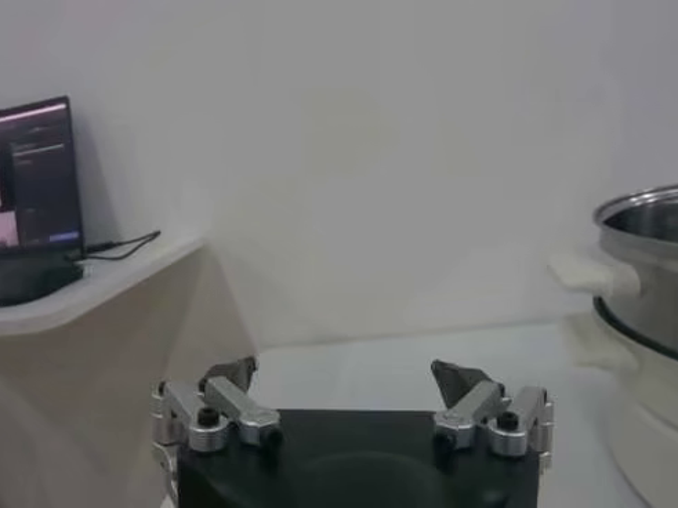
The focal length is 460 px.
**In this picture, how far from the camera is the surface at (x=33, y=22) in millimetres? Leave out the unit.**
694

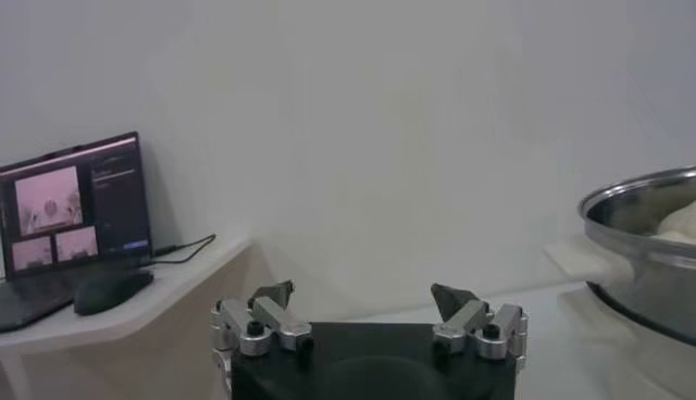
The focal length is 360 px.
**In this picture, how far from the camera is the surface at (x=57, y=260) in millimetres? Leave out the unit.**
702

